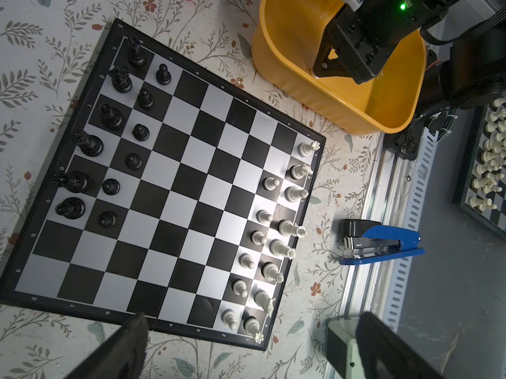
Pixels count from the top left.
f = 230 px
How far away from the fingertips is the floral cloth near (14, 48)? 32.5 cm.
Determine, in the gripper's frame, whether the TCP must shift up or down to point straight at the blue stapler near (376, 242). Down.
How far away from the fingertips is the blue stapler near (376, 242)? 31.5 cm.
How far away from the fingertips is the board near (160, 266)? 18.6 cm.
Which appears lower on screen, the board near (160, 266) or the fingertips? The fingertips.
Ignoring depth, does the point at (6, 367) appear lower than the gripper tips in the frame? Yes.
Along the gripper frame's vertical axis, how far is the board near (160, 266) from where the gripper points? 8.9 cm down.
